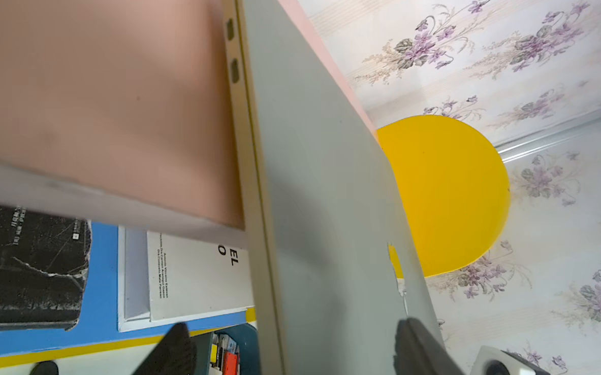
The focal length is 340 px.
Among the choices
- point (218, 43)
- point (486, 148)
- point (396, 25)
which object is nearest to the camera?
point (218, 43)

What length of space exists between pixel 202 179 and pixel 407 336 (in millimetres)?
66

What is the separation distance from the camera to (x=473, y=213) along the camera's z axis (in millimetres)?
432

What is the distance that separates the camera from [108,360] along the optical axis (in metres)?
0.482

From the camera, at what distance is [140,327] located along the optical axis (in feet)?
1.205

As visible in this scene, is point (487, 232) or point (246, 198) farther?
point (487, 232)

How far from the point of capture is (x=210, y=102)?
10.0 cm

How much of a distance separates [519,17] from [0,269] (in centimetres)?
60.1

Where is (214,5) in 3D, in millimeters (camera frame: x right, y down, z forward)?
(-32, -64, 121)

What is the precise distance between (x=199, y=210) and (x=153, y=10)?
52 millimetres

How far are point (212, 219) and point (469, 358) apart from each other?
2.760 ft

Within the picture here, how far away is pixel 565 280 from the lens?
72.2 centimetres

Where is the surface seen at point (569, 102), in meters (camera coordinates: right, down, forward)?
(0.540, -0.162, 0.671)

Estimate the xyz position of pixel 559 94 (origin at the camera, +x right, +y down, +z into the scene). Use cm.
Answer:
(49.4, -16.9, 63.7)

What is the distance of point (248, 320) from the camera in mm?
536

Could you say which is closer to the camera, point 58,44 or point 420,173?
point 58,44

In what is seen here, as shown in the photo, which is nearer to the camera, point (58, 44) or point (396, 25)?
point (58, 44)

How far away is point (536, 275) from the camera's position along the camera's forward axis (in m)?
0.743

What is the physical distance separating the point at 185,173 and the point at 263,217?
0.069 feet

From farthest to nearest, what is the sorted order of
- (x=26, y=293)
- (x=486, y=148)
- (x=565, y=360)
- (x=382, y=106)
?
(x=565, y=360) → (x=382, y=106) → (x=486, y=148) → (x=26, y=293)

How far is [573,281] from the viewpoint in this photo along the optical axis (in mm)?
716

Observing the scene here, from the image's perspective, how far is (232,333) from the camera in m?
0.672

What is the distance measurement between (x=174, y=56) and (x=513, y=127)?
2.647 feet
